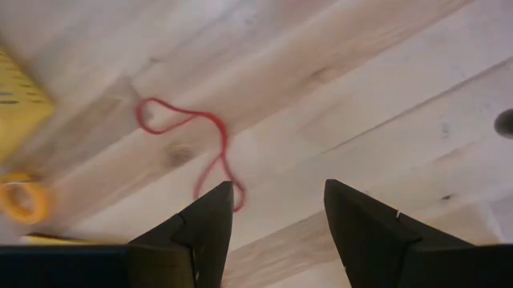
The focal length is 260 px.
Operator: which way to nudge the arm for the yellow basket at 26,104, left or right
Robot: Left, that's it.
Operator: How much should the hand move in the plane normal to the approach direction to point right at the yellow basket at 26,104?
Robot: Go 17.3 cm to the left and 2.2 cm up.
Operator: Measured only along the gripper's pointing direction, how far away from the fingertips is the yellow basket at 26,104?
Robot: About 8.1 cm, forward only.
